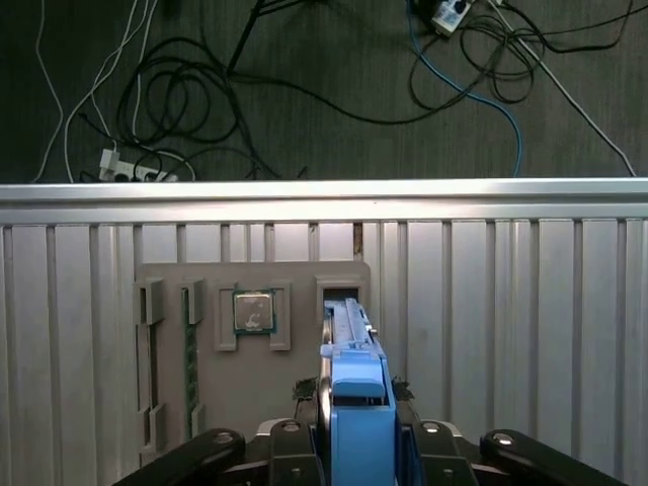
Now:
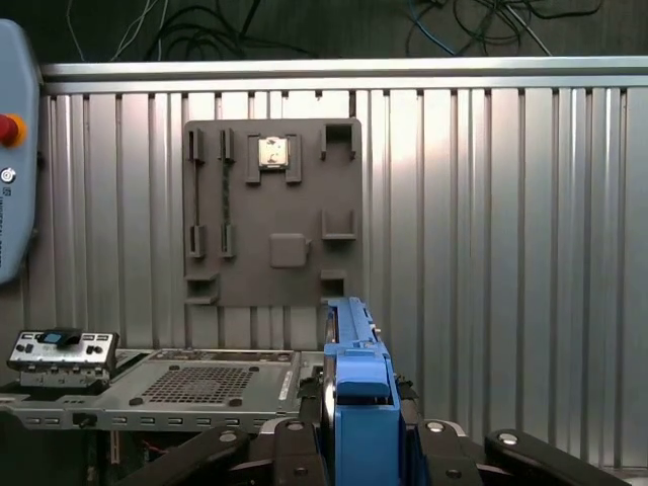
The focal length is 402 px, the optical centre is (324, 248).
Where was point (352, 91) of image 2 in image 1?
[358, 223]
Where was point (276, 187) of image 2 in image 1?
[259, 355]
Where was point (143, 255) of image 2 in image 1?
[85, 434]
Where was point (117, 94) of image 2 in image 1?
[49, 226]
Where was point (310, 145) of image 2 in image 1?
[302, 299]
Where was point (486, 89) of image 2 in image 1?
[532, 220]
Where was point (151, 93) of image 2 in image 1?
[93, 225]
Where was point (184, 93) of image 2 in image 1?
[137, 225]
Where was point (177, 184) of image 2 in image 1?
[129, 344]
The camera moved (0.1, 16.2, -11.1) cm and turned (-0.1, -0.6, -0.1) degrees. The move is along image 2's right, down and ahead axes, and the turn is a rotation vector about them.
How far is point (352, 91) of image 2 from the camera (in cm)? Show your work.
Match in image 1: (358, 223)
Lens distortion: small
Corrected for the turn = (358, 223) rotated by (0.1, 0.6, 0.1) degrees = (362, 222)
Disparity in y = 222 - 91 = 131 px
Pixels from centre = 222 - 248 = -26 px
Depth = (focal length * move down - pixels from centre * move ahead) / disparity = (402 * 16.2 - (-26) * (-11.1)) / 131 = (6512.4 - 288.6) / 131 = 6223.8 / 131 = 47.5 cm
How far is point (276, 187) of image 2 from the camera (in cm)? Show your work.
Match in image 1: (259, 355)
Lens distortion: small
Corrected for the turn = (259, 355) rotated by (0.1, 0.6, 0.1) degrees = (263, 354)
Disparity in y = 354 - 187 = 167 px
Pixels from centre = 354 - 248 = 106 px
Depth = (focal length * move down - pixels from centre * move ahead) / disparity = (402 * 16.2 - 106 * (-11.1)) / 167 = (6512.4 - (-1176.6)) / 167 = 7689 / 167 = 46.0 cm
